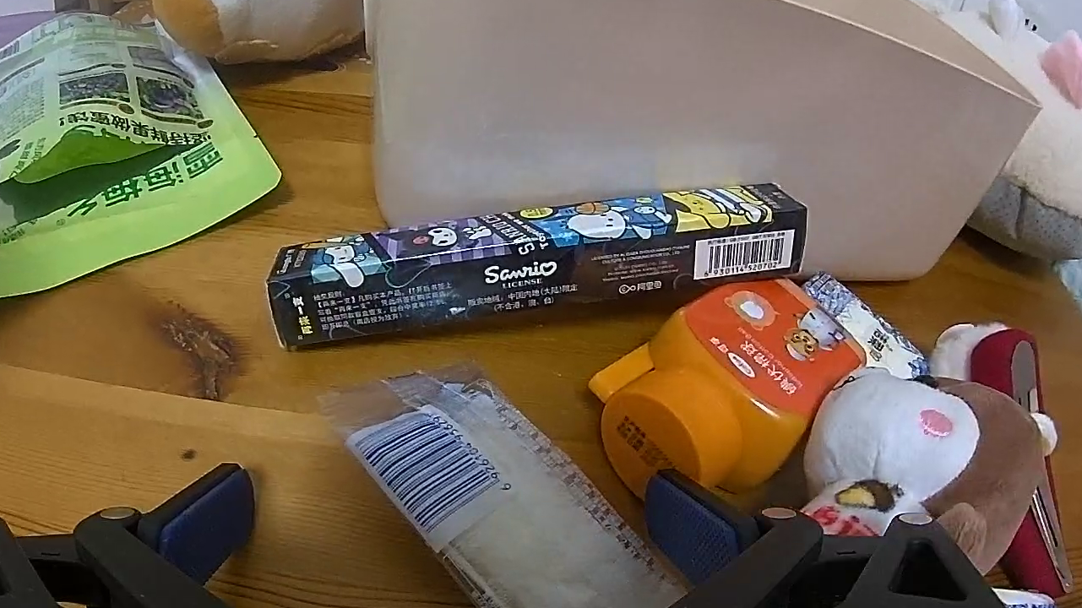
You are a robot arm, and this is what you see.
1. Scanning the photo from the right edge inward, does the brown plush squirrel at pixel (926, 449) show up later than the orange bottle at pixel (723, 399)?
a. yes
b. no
b. no
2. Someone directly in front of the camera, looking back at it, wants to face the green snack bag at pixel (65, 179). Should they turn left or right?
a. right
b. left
a. right
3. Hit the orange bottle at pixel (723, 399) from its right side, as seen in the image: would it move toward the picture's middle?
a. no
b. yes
b. yes
